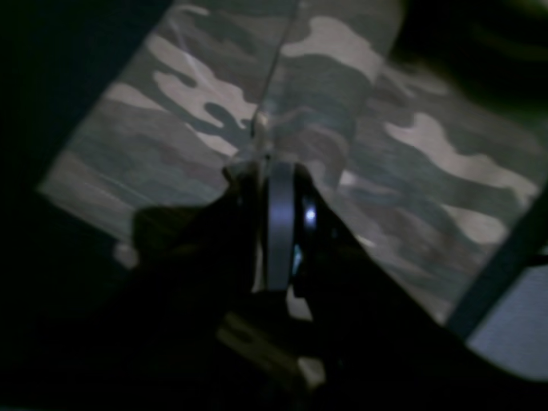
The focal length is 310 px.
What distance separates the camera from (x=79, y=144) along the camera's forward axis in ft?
0.533

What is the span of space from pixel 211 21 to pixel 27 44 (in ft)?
0.328

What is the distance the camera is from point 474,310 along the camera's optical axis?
0.155 meters

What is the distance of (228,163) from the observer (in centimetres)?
16.2

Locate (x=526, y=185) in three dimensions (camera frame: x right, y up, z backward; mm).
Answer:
(127, 10, -155)

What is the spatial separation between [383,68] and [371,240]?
89 millimetres

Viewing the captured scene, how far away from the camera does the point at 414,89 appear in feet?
0.528

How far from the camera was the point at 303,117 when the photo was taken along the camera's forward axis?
15.2 cm

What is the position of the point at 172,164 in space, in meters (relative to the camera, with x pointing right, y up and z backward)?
(-0.053, 0.021, -0.161)

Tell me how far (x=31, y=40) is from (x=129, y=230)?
11.5 cm

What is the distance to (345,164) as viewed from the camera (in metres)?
0.160

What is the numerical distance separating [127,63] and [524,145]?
0.684ft

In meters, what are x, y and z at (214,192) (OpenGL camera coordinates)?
(-0.031, 0.007, -0.161)

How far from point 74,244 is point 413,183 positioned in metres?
0.179

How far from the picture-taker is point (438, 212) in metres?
0.157

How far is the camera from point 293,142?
0.497 ft

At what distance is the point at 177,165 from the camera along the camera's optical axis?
161 millimetres

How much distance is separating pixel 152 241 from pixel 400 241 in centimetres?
12.7
